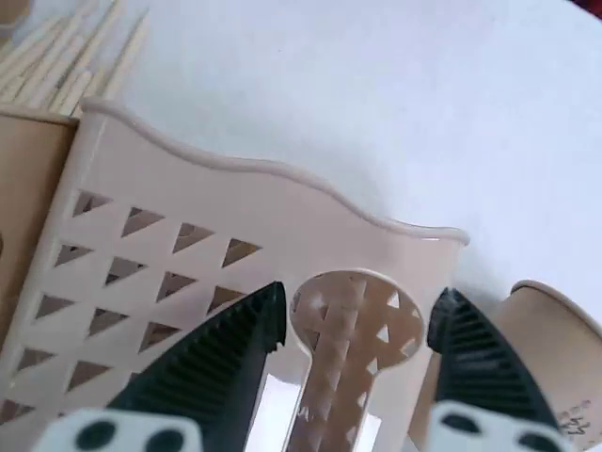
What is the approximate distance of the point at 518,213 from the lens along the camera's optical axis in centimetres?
24.5

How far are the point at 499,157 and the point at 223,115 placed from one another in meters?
0.16

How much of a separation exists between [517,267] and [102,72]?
0.24 meters

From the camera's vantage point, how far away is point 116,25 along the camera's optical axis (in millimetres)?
213

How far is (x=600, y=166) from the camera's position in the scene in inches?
9.89

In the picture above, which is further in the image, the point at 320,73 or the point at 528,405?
the point at 320,73

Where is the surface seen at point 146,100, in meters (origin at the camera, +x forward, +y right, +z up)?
(0.216, -0.076, 0.060)

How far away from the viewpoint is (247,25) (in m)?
0.22

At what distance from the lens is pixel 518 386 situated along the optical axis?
3.41 inches

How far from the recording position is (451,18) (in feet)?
0.77

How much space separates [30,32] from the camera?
0.21 metres

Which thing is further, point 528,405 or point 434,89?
point 434,89

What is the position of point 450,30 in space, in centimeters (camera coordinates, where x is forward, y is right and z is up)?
(23.4, 8.4, 10.3)

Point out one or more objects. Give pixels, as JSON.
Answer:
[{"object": "beige basket", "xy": [216, 226]}]

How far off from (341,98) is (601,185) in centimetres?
16.2

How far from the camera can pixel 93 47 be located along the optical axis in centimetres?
21.1

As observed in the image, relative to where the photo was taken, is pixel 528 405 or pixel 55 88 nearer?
pixel 528 405

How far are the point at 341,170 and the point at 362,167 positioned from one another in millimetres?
12
